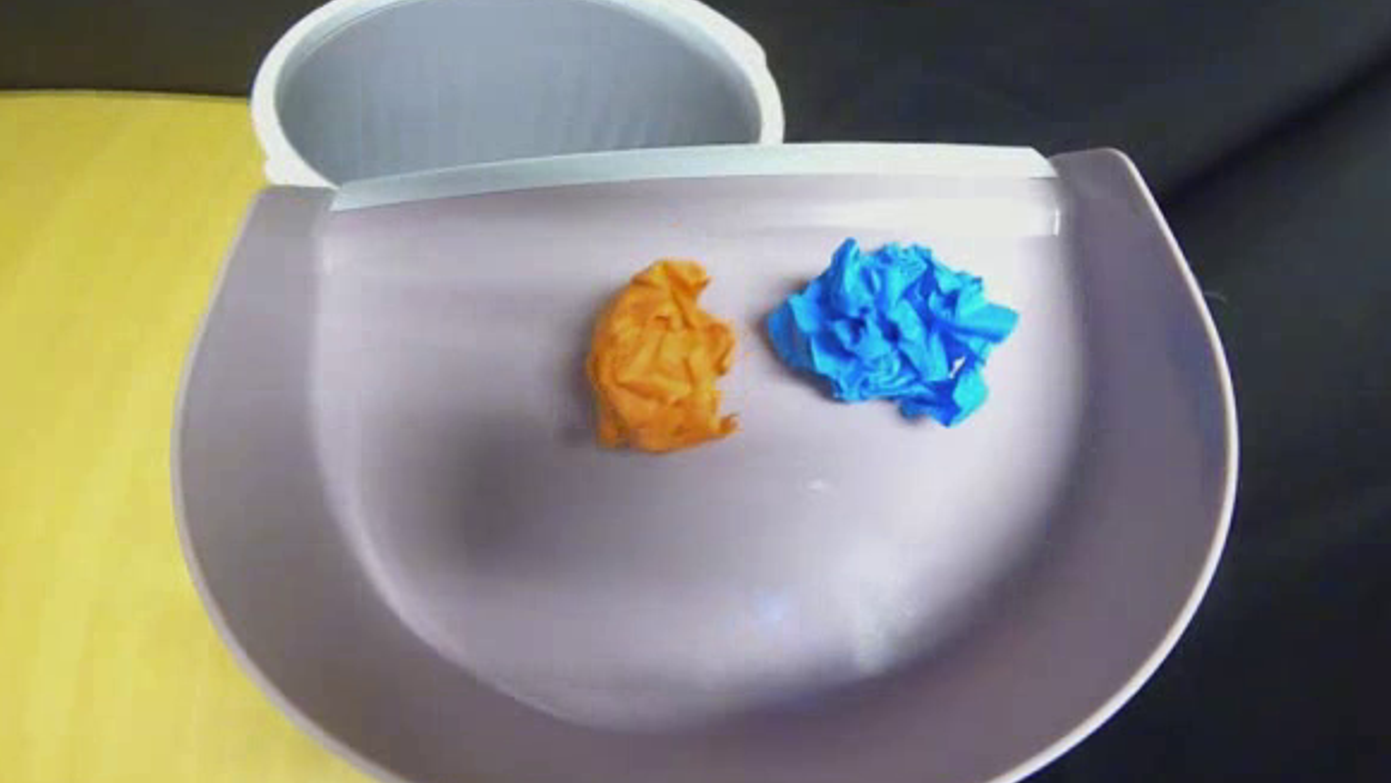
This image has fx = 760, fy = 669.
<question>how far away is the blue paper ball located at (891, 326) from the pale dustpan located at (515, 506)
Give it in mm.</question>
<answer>95 millimetres.</answer>
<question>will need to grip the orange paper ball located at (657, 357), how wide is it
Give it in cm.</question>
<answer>3.3 centimetres.</answer>
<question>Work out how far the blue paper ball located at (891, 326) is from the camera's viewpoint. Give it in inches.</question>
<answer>6.5 inches.</answer>
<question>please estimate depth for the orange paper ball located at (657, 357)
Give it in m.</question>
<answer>0.164 metres.</answer>
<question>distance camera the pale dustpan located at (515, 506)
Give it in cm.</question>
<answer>16.8 centimetres.</answer>
